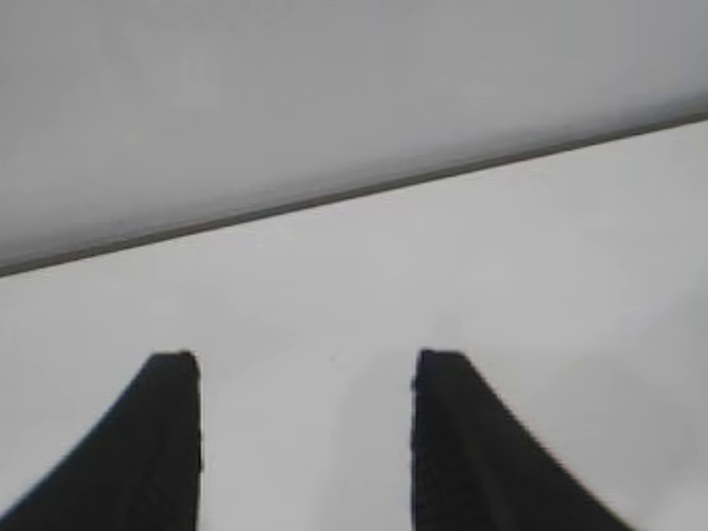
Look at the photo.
Given 50 cm, is the spot at (88,402) nearer the camera than that? (yes/no)
yes

Tell me how far it is between the spot at (354,356) and the spot at (76,223). In cm, please. Answer in a sentence.
The actual distance between the spot at (354,356) and the spot at (76,223) is close to 8.7 cm.

Based on this photo, what's the distance between the spot at (671,283) and the spot at (24,418), in cm? Answer in a sentence.
The Euclidean distance from the spot at (671,283) to the spot at (24,418) measures 20.2 cm.

